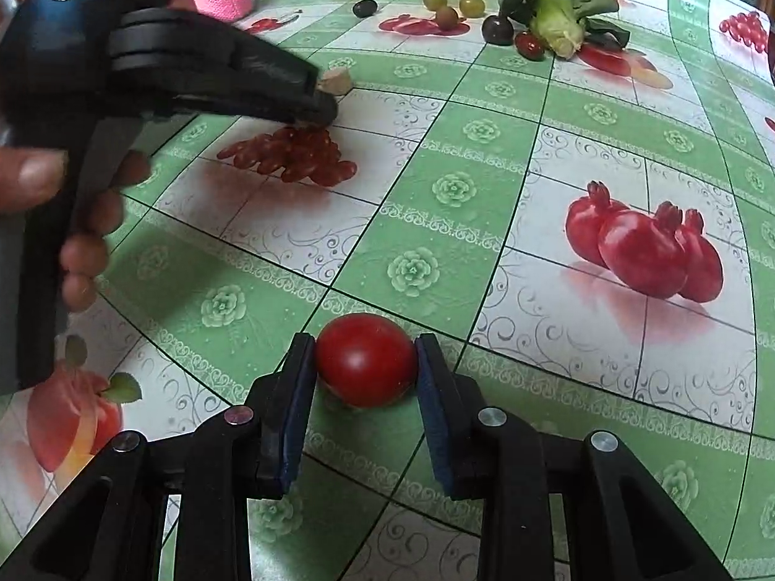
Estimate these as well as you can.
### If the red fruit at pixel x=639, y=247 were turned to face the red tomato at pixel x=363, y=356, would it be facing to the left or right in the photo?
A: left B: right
A

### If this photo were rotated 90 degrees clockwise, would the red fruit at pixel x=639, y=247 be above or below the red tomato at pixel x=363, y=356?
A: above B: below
B

